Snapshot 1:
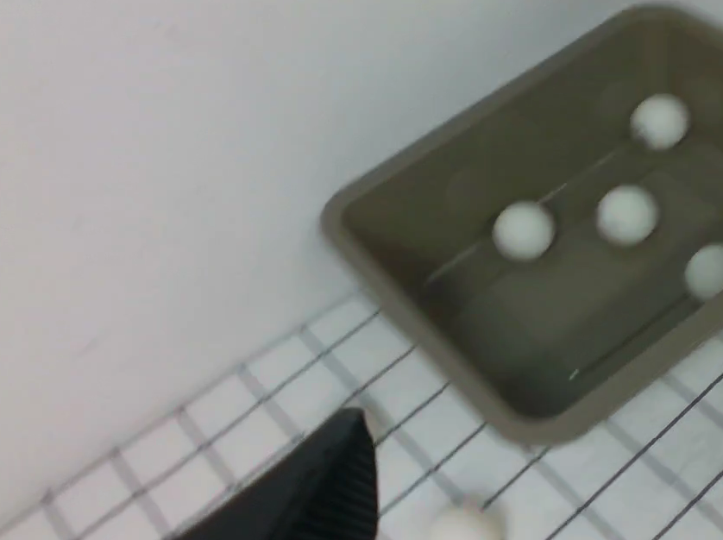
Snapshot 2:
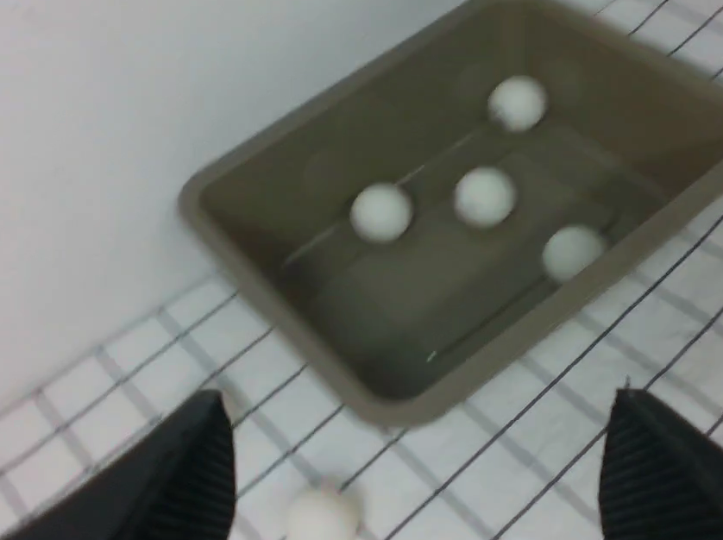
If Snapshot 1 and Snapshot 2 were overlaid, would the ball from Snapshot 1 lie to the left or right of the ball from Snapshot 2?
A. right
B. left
A
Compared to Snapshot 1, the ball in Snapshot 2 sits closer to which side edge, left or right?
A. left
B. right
A
